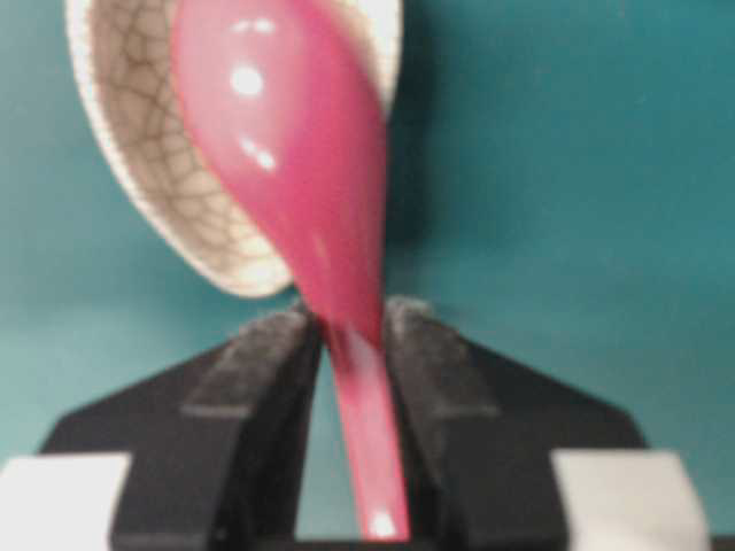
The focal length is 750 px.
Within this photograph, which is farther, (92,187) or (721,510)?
(721,510)

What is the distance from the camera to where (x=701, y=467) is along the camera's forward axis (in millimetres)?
221

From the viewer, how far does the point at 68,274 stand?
176 mm

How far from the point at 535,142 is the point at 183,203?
0.299 ft

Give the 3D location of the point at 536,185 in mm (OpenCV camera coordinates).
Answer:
(45, -27, 195)

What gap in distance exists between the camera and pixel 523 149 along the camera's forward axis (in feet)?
0.631

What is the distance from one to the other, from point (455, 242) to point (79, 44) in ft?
0.328

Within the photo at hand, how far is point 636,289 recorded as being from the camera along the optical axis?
20.6cm

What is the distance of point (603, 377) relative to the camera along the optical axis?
0.209 metres

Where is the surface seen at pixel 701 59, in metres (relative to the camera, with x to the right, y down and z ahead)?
(0.089, -0.060, 0.196)

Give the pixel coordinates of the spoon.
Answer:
[300, 184]

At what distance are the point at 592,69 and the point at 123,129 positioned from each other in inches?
4.60

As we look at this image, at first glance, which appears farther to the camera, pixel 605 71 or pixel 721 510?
pixel 721 510

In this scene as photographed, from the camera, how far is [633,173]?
0.654 ft

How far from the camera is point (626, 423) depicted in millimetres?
85

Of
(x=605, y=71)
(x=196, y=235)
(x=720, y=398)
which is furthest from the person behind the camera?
(x=720, y=398)

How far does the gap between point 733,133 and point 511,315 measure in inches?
3.07

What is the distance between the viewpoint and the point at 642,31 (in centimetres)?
19.2
